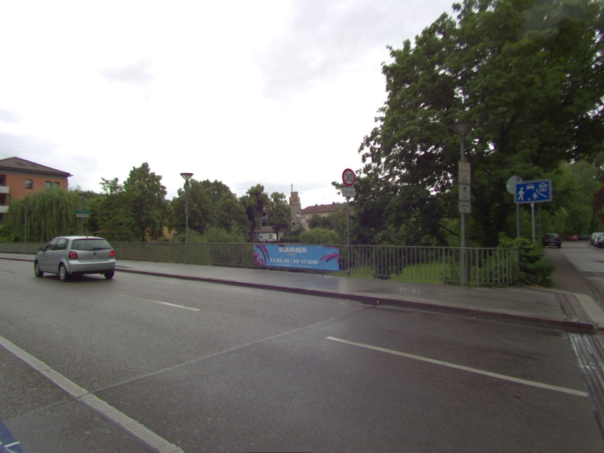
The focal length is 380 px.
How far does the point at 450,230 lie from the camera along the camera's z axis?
904 inches

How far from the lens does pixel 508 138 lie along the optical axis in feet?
69.5

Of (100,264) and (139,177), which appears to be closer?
(100,264)

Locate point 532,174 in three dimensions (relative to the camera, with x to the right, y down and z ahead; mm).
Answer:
(8606, -1876, 14630)

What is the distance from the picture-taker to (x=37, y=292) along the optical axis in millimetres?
9304

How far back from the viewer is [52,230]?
1746 inches

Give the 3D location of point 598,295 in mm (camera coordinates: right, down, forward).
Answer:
(6566, 1483, 8772)

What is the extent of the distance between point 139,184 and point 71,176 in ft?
40.1

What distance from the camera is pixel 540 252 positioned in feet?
34.3

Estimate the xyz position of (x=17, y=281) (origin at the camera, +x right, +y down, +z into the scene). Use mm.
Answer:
(-9469, 1783, 12003)

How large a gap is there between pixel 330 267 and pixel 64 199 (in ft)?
143

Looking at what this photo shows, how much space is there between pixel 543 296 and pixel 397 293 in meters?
3.59

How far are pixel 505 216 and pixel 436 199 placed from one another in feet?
23.6

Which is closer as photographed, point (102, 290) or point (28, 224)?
point (102, 290)

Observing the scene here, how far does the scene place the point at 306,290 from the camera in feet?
43.5

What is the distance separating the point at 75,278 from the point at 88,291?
32.9 inches

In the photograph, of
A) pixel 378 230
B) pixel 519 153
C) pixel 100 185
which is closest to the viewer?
pixel 519 153

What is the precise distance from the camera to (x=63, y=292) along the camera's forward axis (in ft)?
33.0

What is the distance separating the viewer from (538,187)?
12056mm

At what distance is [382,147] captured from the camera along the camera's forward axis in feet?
65.0

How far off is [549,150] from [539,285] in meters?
11.3

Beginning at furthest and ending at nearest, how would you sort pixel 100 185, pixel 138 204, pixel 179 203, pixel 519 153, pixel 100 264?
pixel 179 203 → pixel 138 204 → pixel 100 185 → pixel 519 153 → pixel 100 264

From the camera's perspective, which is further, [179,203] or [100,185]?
[179,203]
